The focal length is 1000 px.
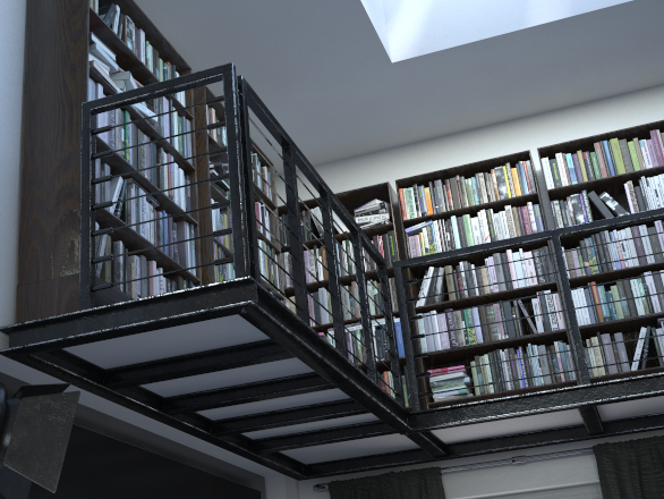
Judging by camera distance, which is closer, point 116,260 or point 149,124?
point 116,260

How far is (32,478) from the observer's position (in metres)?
1.99

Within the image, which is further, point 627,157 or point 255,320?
point 627,157

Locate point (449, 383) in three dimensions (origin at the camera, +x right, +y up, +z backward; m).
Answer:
(0.68, -0.77, -5.92)

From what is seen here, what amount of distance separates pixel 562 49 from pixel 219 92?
2036 mm

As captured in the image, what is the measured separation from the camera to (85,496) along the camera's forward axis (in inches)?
159

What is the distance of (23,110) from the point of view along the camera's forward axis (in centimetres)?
390

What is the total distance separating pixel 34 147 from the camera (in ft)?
12.5

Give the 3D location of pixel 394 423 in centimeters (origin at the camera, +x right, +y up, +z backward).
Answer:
(30, -85, -501)

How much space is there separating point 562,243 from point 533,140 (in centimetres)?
80

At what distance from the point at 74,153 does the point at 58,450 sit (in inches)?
75.5

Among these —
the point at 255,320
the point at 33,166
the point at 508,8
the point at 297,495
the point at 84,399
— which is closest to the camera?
the point at 255,320

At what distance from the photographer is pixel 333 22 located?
213 inches

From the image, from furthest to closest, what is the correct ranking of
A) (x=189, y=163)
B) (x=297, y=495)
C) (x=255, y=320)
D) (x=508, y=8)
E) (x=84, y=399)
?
1. (x=297, y=495)
2. (x=508, y=8)
3. (x=189, y=163)
4. (x=84, y=399)
5. (x=255, y=320)

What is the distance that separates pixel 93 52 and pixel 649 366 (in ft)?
12.0

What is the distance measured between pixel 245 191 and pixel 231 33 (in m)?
2.17

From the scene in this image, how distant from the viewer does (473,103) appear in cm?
639

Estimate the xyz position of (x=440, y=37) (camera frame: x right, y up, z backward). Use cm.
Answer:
(63, 123, -581)

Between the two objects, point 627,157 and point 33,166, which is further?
point 627,157

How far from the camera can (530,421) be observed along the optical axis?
5.61m

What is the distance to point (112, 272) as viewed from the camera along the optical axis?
3812 mm

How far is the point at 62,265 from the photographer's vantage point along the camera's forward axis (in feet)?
11.7

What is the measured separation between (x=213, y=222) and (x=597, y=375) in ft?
7.63
